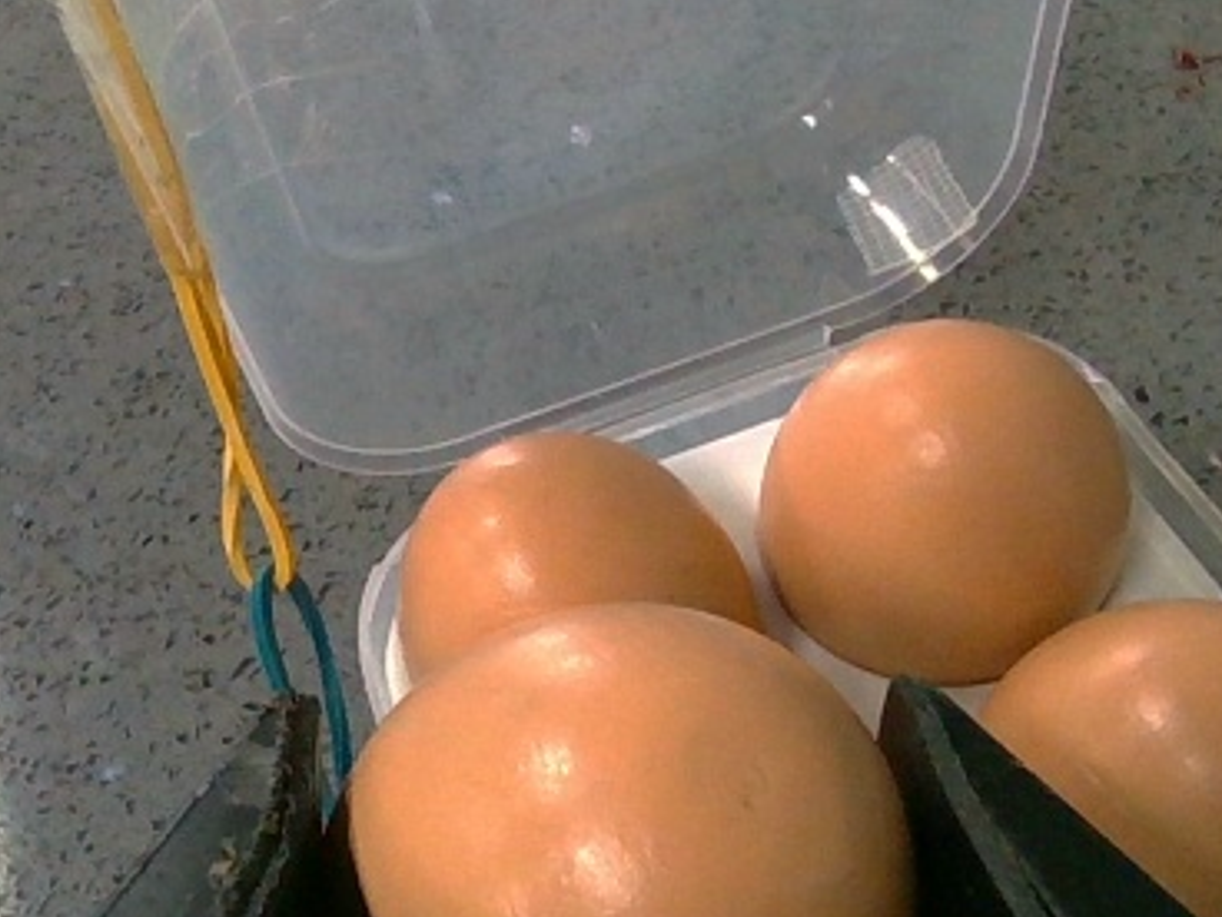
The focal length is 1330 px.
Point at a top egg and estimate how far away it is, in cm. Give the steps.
Position in the image: (546, 523)
Opposite edges: (402, 568), (711, 519)
Size in pixels = √((711 − 402)² + (568 − 519)²) = 313 px
True size ≈ 3.6 cm
Distance = focal length × true size ÷ size in pixels = 1330 × 3.6 ÷ 313 = 15.3 cm
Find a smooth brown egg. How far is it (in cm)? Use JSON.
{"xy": [1210, 735], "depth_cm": 11.4}
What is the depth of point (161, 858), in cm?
7.8
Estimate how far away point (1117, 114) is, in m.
0.259
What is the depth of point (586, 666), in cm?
8.9
